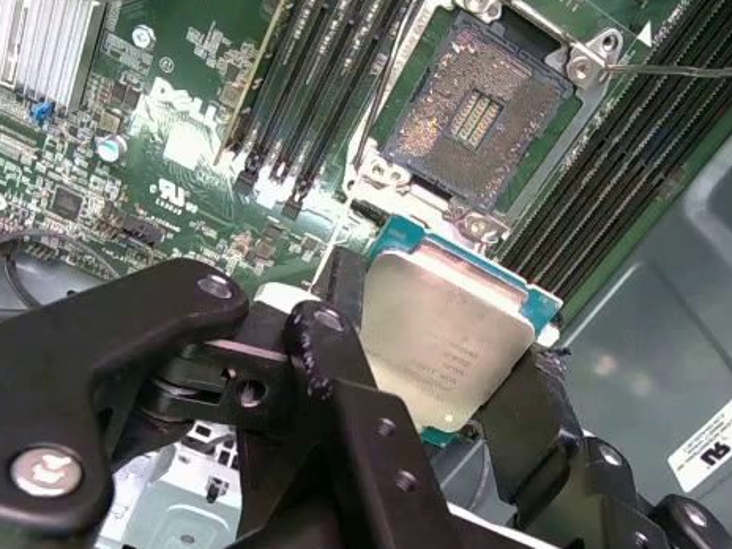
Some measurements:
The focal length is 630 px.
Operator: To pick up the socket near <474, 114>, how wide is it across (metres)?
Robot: about 0.048 metres
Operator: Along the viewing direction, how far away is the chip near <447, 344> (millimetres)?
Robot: about 147 millimetres
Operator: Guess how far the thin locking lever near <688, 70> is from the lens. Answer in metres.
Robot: about 0.218 metres
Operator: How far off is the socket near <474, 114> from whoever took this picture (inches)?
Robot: about 9.4 inches
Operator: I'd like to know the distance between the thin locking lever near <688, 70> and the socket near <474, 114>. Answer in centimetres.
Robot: about 7.6 centimetres
